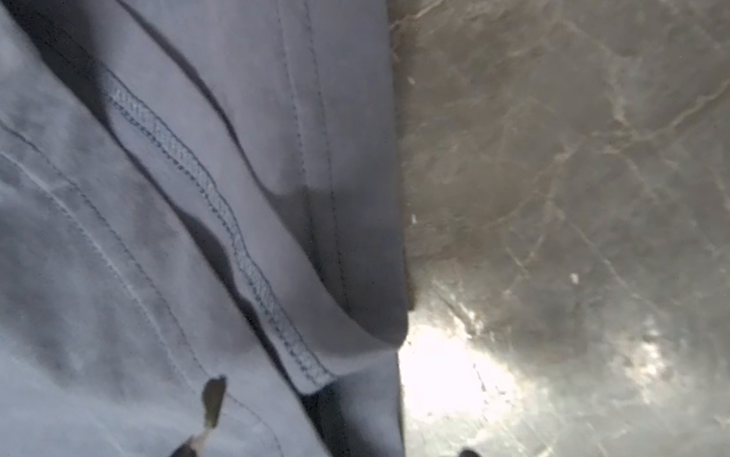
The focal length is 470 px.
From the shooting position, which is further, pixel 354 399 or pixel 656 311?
pixel 354 399

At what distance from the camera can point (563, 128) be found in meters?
0.106

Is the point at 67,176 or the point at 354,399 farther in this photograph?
the point at 354,399

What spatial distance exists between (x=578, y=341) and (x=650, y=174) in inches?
1.56

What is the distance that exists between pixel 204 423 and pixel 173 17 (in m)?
0.105

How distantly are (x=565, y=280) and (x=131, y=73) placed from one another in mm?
119

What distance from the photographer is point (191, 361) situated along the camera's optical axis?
12.7 cm

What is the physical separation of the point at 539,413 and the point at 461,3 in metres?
0.096

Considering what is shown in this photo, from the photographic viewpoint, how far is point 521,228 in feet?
0.373

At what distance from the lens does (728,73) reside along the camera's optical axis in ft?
0.316

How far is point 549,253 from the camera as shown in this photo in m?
0.114

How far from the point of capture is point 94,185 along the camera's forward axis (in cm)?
11.7

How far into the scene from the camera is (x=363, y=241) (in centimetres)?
12.1

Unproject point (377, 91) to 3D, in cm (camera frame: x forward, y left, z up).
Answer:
(11.1, -0.3, 3.1)

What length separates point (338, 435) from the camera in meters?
0.136

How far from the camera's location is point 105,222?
0.119 meters

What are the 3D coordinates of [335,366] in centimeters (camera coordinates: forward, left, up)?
(11.8, 0.8, -3.1)

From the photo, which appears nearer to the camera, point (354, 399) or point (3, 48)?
point (3, 48)

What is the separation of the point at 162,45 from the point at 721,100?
0.416ft

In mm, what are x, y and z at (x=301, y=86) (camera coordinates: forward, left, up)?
(112, 16, 33)

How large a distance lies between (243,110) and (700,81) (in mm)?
99
